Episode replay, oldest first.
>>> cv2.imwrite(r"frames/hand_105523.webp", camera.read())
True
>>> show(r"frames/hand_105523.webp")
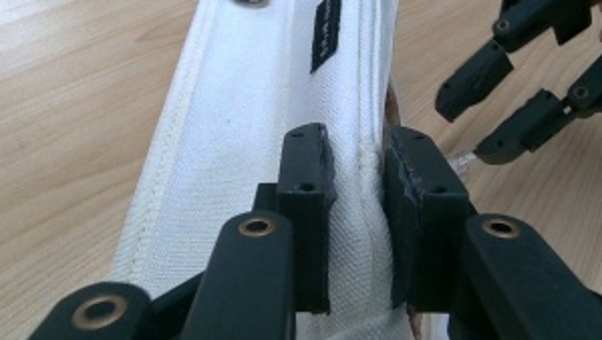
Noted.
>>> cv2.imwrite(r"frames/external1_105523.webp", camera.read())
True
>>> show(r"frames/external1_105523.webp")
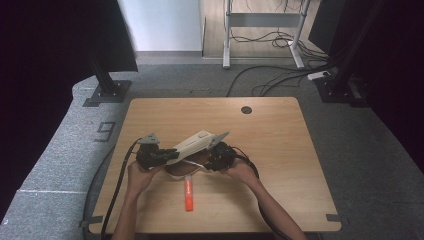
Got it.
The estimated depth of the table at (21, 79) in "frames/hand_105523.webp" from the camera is 21.4 centimetres.
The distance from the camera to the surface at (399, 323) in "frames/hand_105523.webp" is 9.7 centimetres.
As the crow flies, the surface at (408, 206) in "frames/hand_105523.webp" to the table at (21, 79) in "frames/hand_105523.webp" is 20.5 centimetres.
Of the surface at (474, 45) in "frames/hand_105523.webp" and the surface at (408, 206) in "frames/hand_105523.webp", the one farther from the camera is the surface at (474, 45) in "frames/hand_105523.webp".
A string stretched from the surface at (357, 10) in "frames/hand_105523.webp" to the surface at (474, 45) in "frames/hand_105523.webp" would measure 18.3 centimetres.
